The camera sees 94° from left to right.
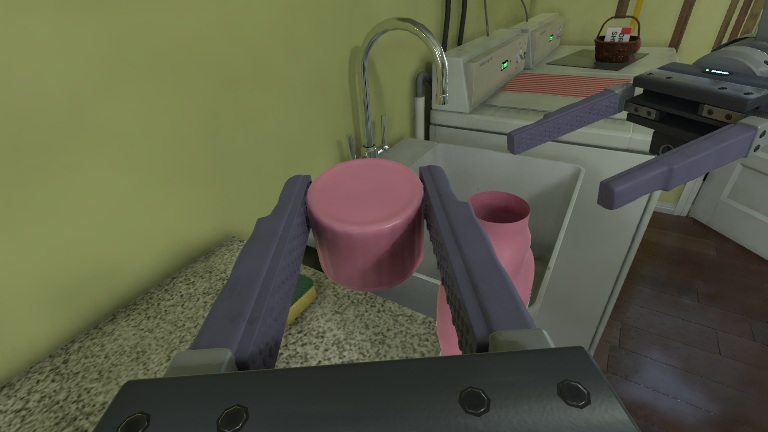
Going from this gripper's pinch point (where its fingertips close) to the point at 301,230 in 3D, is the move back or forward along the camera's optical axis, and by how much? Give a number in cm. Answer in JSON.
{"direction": "back", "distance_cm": 3.4}

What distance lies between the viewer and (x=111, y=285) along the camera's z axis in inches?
19.96

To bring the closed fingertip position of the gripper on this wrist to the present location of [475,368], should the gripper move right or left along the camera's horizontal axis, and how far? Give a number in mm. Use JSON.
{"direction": "right", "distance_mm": 23}

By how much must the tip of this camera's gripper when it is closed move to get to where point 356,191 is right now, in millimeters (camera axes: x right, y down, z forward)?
(-3, 4, -22)

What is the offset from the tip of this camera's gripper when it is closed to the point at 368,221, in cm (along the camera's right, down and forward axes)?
(0.2, 1.6, -3.6)

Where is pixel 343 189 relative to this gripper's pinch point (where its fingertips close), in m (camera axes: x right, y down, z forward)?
(-0.008, 0.003, -0.021)

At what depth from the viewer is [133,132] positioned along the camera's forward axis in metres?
0.483

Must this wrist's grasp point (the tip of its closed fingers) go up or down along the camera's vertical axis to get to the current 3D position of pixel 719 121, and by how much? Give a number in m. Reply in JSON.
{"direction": "up", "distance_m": 0.050}

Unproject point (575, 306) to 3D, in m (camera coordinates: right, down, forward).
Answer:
(0.668, 0.315, 1.248)

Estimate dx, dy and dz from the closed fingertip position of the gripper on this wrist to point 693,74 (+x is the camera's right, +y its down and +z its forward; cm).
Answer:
(23.7, -9.1, 9.7)

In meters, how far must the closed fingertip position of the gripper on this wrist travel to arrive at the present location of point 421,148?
0.914

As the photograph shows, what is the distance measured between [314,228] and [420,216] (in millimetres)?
42

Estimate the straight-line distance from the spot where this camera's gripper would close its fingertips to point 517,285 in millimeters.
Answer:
154

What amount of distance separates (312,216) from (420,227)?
44mm

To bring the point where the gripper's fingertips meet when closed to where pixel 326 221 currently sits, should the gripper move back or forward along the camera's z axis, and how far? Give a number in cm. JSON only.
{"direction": "back", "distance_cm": 3.5}

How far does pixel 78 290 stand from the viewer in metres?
0.474

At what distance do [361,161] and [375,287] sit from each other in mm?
56

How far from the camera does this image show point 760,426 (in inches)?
45.69

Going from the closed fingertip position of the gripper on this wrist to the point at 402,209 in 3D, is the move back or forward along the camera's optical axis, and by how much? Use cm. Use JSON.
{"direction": "back", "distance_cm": 3.2}

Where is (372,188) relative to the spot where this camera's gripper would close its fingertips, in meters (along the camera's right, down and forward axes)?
(0.003, 0.002, -0.021)
